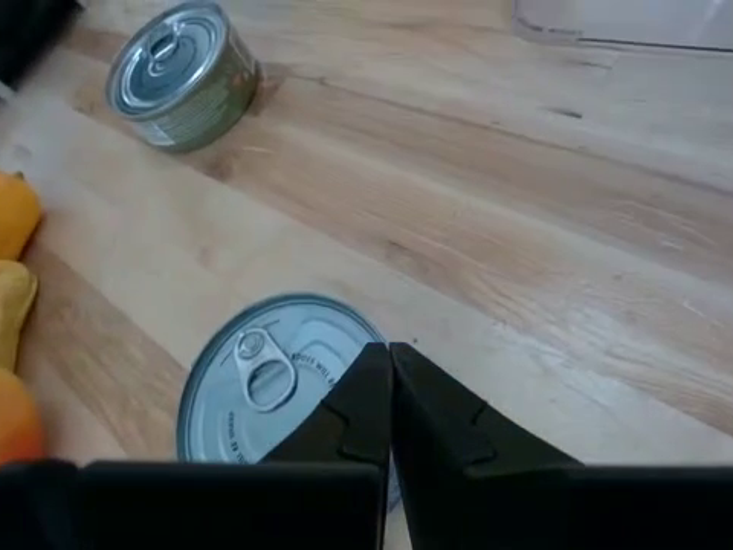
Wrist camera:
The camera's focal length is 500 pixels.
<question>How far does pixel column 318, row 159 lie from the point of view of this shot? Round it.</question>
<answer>25 centimetres</answer>
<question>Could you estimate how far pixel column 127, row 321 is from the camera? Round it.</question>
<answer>25 centimetres</answer>
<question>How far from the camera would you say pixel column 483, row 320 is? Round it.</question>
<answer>19 centimetres</answer>
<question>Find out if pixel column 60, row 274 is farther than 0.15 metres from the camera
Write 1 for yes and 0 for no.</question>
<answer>1</answer>
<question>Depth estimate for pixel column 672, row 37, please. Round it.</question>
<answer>21 centimetres</answer>
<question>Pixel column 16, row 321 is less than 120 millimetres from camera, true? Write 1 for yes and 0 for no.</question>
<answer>0</answer>
